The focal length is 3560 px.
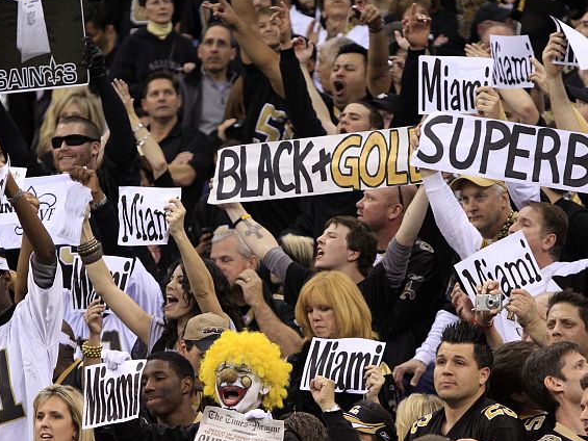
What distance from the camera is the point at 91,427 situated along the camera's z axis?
16108mm

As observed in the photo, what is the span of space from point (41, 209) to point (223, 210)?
4.38 metres

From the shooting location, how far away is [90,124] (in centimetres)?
2208

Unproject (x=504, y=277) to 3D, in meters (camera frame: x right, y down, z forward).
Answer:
(1.06, 0.29, 17.99)

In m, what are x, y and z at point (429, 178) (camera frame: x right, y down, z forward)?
(0.73, -0.23, 19.20)

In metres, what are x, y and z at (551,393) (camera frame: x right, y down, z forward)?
(1.12, 0.76, 15.52)

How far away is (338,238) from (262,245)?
0.71 metres

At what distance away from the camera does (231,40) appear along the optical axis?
1118 inches

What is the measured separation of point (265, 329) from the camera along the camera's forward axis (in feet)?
63.7

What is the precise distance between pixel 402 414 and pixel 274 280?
17.2 feet

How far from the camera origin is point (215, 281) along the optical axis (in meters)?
19.9

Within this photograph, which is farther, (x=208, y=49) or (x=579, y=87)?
(x=208, y=49)

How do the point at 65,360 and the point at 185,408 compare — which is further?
the point at 65,360

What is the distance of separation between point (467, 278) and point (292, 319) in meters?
2.91

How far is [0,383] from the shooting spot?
60.8 ft

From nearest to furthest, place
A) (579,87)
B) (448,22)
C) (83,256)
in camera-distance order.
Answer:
(83,256), (579,87), (448,22)

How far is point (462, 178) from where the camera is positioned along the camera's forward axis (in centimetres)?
1974

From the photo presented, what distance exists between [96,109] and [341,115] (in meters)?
4.41

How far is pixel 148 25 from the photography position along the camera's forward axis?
96.8 ft

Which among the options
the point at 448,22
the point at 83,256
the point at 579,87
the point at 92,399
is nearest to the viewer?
the point at 92,399

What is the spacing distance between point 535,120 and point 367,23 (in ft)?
4.31

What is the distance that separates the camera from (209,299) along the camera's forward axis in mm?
19133
